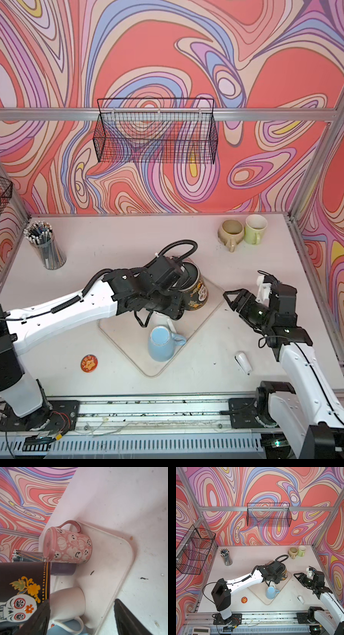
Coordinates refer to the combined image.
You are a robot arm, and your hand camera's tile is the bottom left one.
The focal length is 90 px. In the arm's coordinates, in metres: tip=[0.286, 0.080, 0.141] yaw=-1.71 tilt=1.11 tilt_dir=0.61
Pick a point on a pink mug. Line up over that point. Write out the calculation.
Pink mug: at (69, 547)
Going straight down, the gripper lands at: (137, 591)
Gap right in the image: about -0.108 m
Gap up in the image: about 0.090 m
Image right, in the arm's axes = (cos(yaw), sin(yaw)) = (cos(-1.71), sin(-1.71)) = (-0.139, -0.990)
Image up, in the arm's axes = (-sin(yaw), cos(yaw)) = (0.990, -0.139)
Move = gap right * image right + gap up * image up = -0.108 * (-0.139, -0.990) + 0.090 * (0.990, -0.139) = (0.104, 0.094) m
Target = tip + move = (0.286, 0.080) + (0.104, 0.094) = (0.390, 0.174) m
Length of the move = sqrt(0.104^2 + 0.094^2) = 0.140 m
Lined up to begin with (within 0.02 m)? 0.140 >= 0.02, so no
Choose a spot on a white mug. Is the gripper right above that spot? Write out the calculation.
White mug: at (67, 602)
Going straight down, the gripper lands at: (137, 591)
Gap right in the image: about -0.155 m
Gap up in the image: about -0.037 m
Image right, in the arm's axes = (cos(yaw), sin(yaw)) = (cos(-1.71), sin(-1.71)) = (-0.139, -0.990)
Image up, in the arm's axes = (-sin(yaw), cos(yaw)) = (0.990, -0.139)
Move = gap right * image right + gap up * image up = -0.155 * (-0.139, -0.990) + (-0.037) * (0.990, -0.139) = (-0.015, 0.159) m
Target = tip + move = (0.286, 0.080) + (-0.015, 0.159) = (0.271, 0.239) m
Length of the move = sqrt((-0.015)^2 + 0.159^2) = 0.160 m
Lined up (within 0.02 m)? 0.160 >= 0.02, so no
